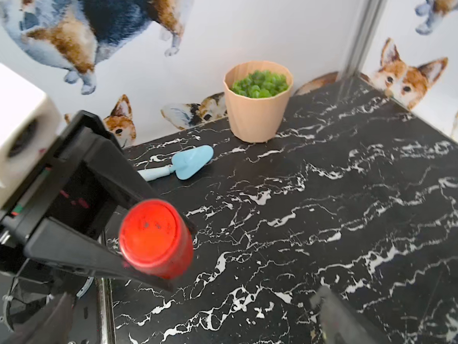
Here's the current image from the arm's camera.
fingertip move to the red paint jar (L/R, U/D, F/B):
left 21 mm; up 1 mm; forward 35 mm
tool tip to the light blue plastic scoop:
444 mm
